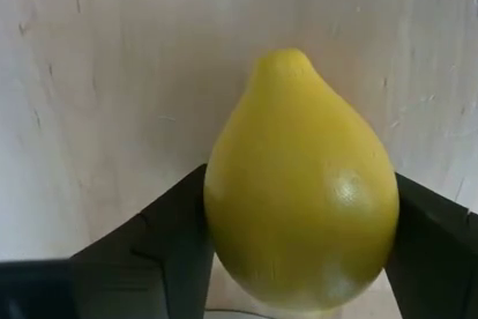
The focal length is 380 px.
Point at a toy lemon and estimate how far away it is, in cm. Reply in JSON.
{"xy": [300, 198], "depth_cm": 7.3}
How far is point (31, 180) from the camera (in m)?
0.114
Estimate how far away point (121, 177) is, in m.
0.113
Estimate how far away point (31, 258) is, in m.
0.131
